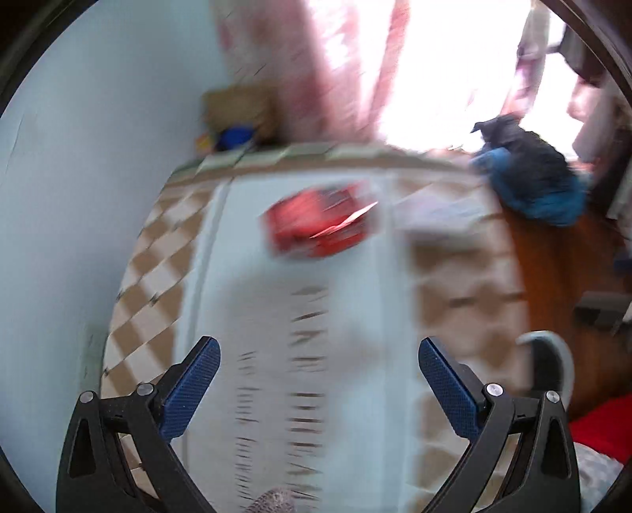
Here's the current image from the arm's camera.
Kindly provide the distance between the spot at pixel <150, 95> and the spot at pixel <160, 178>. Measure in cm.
31.8 centimetres

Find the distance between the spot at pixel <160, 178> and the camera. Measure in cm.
68.1 centimetres

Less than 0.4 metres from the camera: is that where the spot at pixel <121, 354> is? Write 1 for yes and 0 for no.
1

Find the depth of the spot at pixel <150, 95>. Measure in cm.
51.3 centimetres

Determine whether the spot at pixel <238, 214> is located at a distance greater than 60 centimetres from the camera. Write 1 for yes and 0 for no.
0

